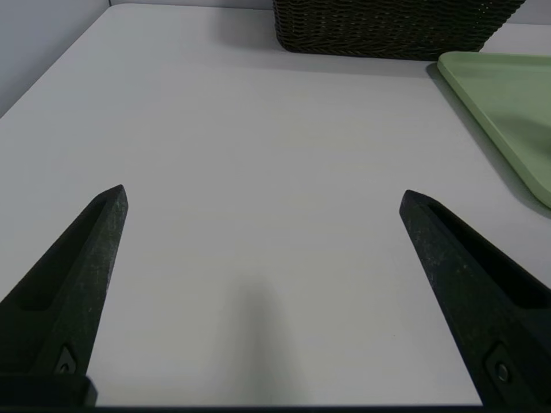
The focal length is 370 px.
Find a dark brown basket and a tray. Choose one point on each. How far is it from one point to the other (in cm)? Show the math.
Dark brown basket: pixel (394, 29), depth ≈ 40.7 cm
Tray: pixel (524, 93), depth ≈ 38.0 cm
Difference across the image ≈ 14.7 cm
Depth difference = 40.7 - 38.0 = 2.7 cm
Distance = √(difference across the image² + depth difference²) = √(14.7² + 2.7²) = 14.9 cm
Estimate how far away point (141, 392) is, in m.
0.165
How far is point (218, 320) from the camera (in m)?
0.192
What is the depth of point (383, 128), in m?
0.329
